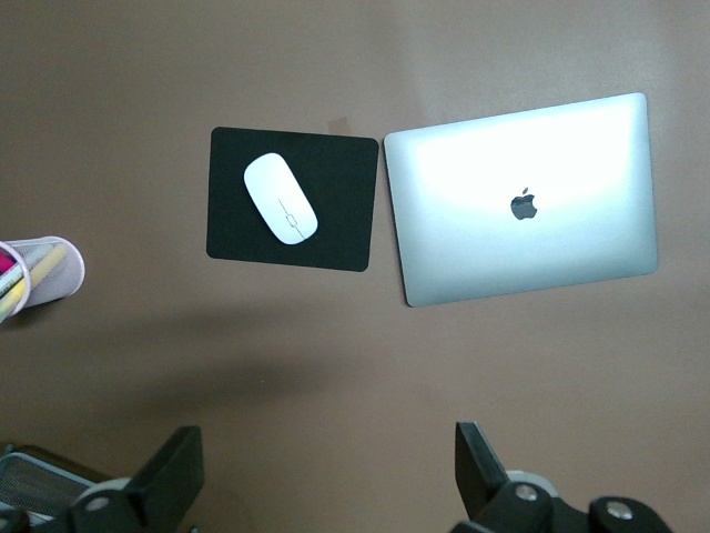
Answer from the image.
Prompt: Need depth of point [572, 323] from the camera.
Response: 0.532 metres

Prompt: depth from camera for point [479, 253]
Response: 0.520 metres

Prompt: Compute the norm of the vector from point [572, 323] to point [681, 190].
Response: 0.199 metres

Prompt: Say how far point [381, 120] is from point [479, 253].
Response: 0.199 metres

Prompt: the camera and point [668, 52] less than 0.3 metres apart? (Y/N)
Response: N

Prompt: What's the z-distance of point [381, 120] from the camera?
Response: 0.512 metres

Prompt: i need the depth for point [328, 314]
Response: 0.548 metres

